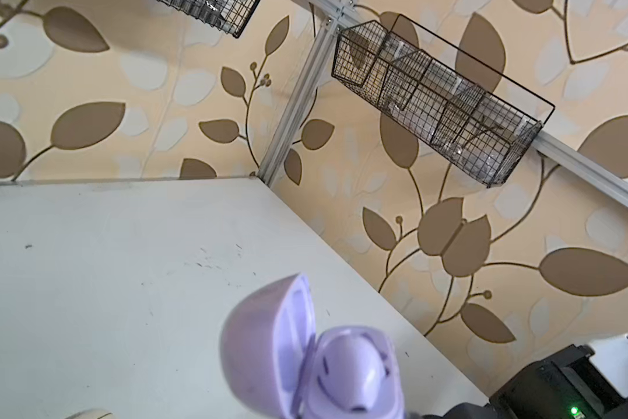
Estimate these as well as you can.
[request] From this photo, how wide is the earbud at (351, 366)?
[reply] 0.014 meters
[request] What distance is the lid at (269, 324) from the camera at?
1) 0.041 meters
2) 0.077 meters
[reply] 2
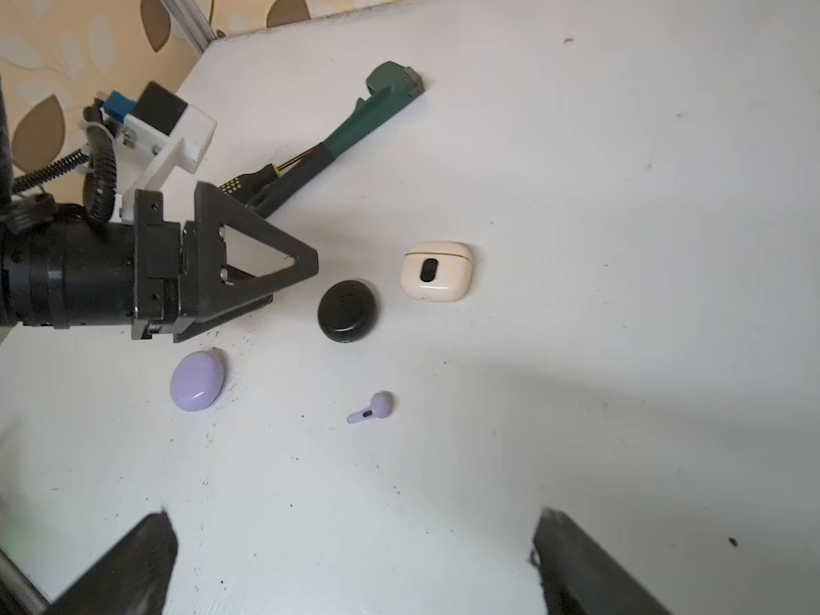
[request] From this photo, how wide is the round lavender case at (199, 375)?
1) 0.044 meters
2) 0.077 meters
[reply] 1
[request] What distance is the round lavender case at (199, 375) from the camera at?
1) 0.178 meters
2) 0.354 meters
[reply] 2
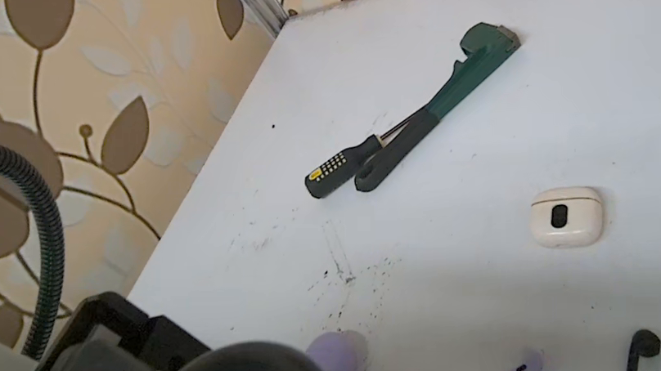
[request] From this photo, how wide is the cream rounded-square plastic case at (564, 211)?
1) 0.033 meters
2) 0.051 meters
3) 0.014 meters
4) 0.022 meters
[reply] 2
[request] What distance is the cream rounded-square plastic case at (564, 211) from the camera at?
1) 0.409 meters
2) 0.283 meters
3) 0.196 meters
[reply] 1
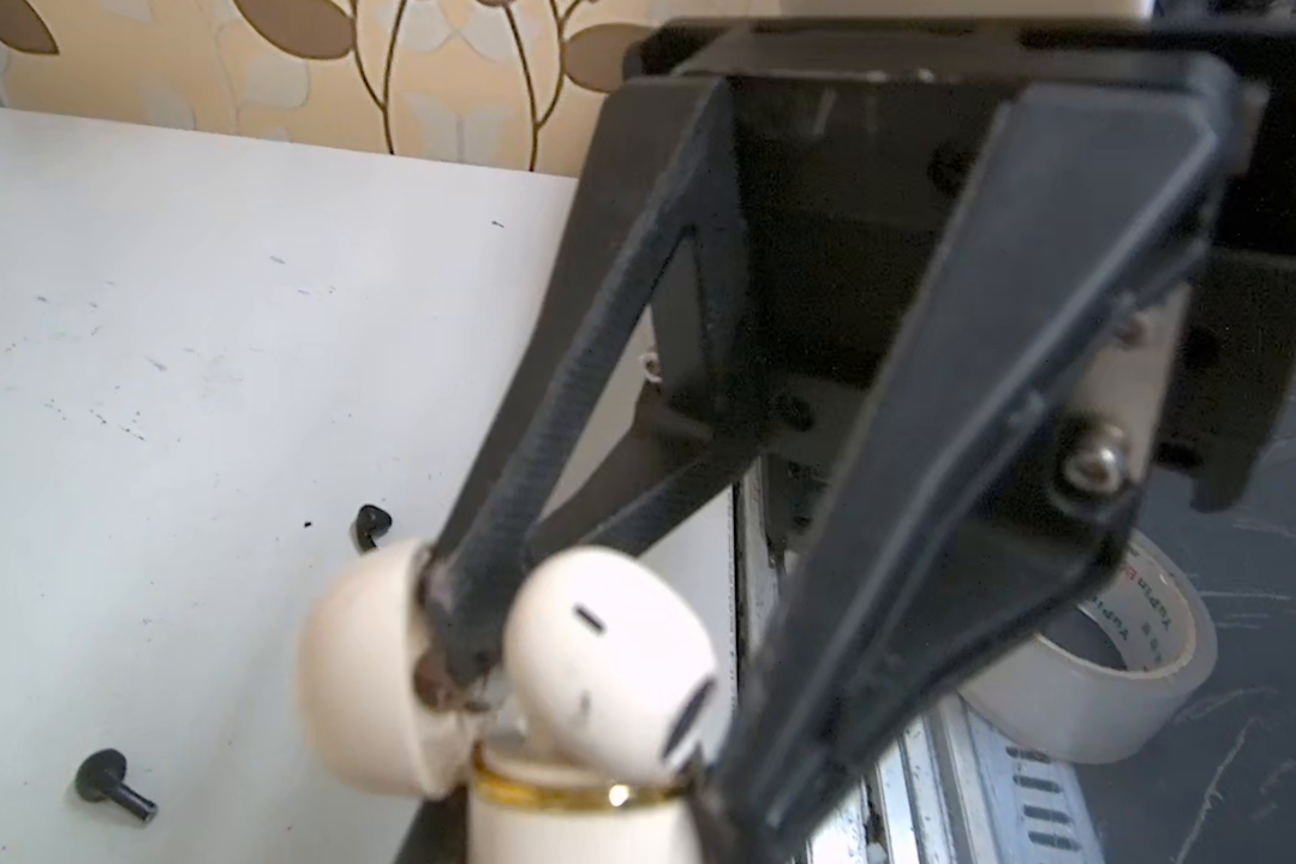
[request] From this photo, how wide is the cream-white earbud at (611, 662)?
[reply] 0.019 meters
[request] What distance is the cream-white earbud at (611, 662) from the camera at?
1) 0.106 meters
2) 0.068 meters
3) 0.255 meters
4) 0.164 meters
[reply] 2
